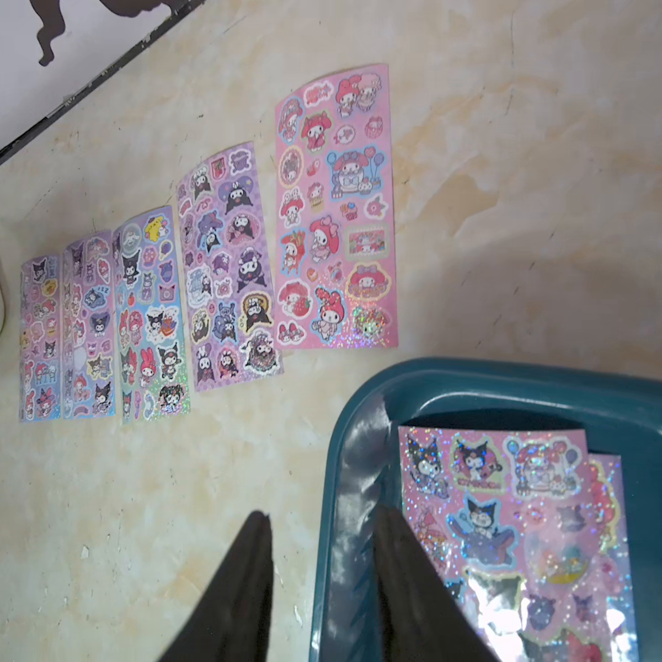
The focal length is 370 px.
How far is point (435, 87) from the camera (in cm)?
21.9
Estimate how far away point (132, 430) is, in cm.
32.9
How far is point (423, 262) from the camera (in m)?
0.215
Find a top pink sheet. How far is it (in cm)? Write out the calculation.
Position in the image: (337, 309)
Edge pixels: (327, 76), (336, 346)
Size in the image = sqrt((336 - 327)^2 + (346 - 76)^2) = 270 px
Actual size ≈ 17.2 cm
Depth = focal length * actual size / size in the image = 370 * 17.2 / 270 = 23.6 cm
